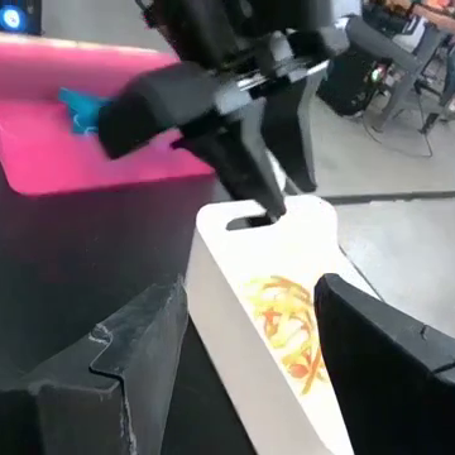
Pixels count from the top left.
- distance from camera to the pink basket at pixel [56, 162] (centimeters): 37.8
- the pink basket at pixel [56, 162] horizontal offset from tool tip (centimeters; positive means right): -15.9
